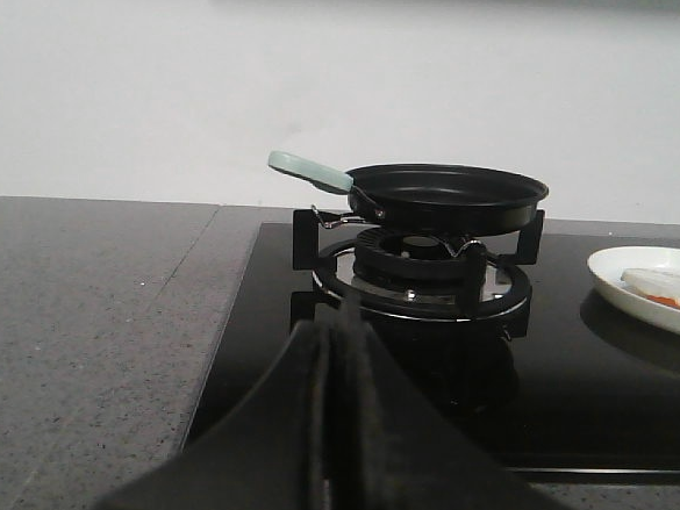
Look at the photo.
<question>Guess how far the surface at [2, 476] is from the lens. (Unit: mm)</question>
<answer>248 millimetres.</answer>
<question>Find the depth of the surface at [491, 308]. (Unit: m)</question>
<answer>0.419 metres.</answer>
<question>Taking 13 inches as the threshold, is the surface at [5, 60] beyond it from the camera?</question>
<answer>Yep.</answer>
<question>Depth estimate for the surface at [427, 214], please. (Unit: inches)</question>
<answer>15.4 inches.</answer>
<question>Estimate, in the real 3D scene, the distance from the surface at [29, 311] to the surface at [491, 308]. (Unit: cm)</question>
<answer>32.5 centimetres.</answer>
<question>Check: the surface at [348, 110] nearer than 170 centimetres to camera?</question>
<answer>Yep.</answer>
